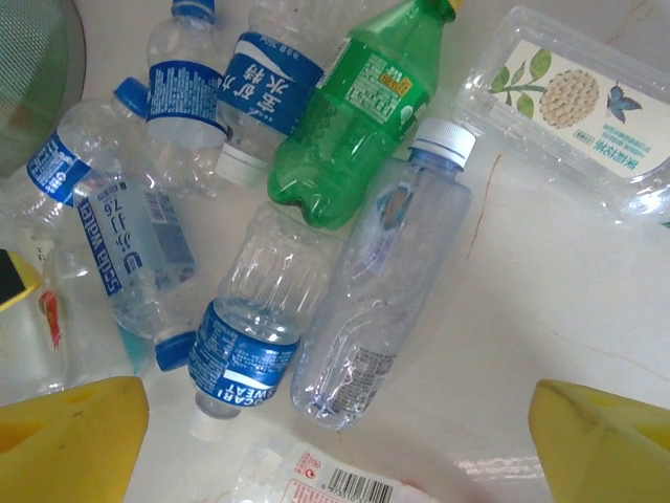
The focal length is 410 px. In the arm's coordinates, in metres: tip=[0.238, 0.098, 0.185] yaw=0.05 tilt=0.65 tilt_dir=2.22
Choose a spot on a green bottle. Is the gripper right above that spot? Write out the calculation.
Green bottle: pixel (356, 115)
Where the gripper would land: (447, 321)
Gap right in the picture ≈ -0.038 m
Gap up in the picture ≈ 0.113 m
Picture right, in the arm's axes = (cos(yaw), sin(yaw)) = (cos(0.05), sin(0.05)) = (0.999, 0.050)
Picture up, in the arm's axes = (-sin(yaw), cos(yaw)) = (-0.050, 0.999)
Move = gap right × picture right + gap up × picture up = -0.038 × (0.999, 0.050) + 0.113 × (-0.050, 0.999) = (-0.044, 0.111) m
Target = tip + move = (0.238, 0.098) + (-0.044, 0.111) = (0.194, 0.209) m
Distance to move = √((-0.044)² + 0.111²) = 0.119 m
Lined up (within 0.02 m)? 0.119 ≥ 0.02, so no
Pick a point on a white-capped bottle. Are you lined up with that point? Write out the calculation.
White-capped bottle: pixel (387, 272)
Where the gripper would land: (447, 321)
Gap right in the picture ≈ -0.025 m
Gap up in the picture ≈ 0.030 m
Picture right, in the arm's axes = (cos(yaw), sin(yaw)) = (cos(0.05), sin(0.05)) = (0.999, 0.050)
Picture up, in the arm's axes = (-sin(yaw), cos(yaw)) = (-0.050, 0.999)
Move = gap right × picture right + gap up × picture up = -0.025 × (0.999, 0.050) + 0.030 × (-0.050, 0.999) = (-0.026, 0.029) m
Target = tip + move = (0.238, 0.098) + (-0.026, 0.029) = (0.212, 0.127) m
Distance to move = √((-0.026)² + 0.029²) = 0.039 m
Lined up (within 0.02 m)? 0.039 ≥ 0.02, so no
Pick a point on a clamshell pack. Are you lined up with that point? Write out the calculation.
Clamshell pack: pixel (571, 105)
Where the gripper would land: (447, 321)
Gap right in the picture ≈ 0.061 m
Gap up in the picture ≈ 0.101 m
Picture right, in the arm's axes = (cos(yaw), sin(yaw)) = (cos(0.05), sin(0.05)) = (0.999, 0.050)
Picture up, in the arm's axes = (-sin(yaw), cos(yaw)) = (-0.050, 0.999)
Move = gap right × picture right + gap up × picture up = 0.061 × (0.999, 0.050) + 0.101 × (-0.050, 0.999) = (0.056, 0.104) m
Target = tip + move = (0.238, 0.098) + (0.056, 0.104) = (0.294, 0.202) m
Distance to move = √(0.056² + 0.104²) = 0.118 m
Lined up (within 0.02 m)? 0.118 ≥ 0.02, so no
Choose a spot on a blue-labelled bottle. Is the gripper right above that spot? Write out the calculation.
Blue-labelled bottle: pixel (251, 325)
Where the gripper would land: (447, 321)
Gap right in the picture ≈ -0.104 m
Gap up in the picture ≈ -0.001 m
Picture right, in the arm's axes = (cos(yaw), sin(yaw)) = (cos(0.05), sin(0.05)) = (0.999, 0.050)
Picture up, in the arm's axes = (-sin(yaw), cos(yaw)) = (-0.050, 0.999)
Move = gap right × picture right + gap up × picture up = -0.104 × (0.999, 0.050) + (-0.001) × (-0.050, 0.999) = (-0.104, -0.006) m
Target = tip + move = (0.238, 0.098) + (-0.104, -0.006) = (0.134, 0.092) m
Distance to move = √((-0.104)² + (-0.006)²) = 0.104 m
Lined up (within 0.02 m)? 0.104 ≥ 0.02, so no
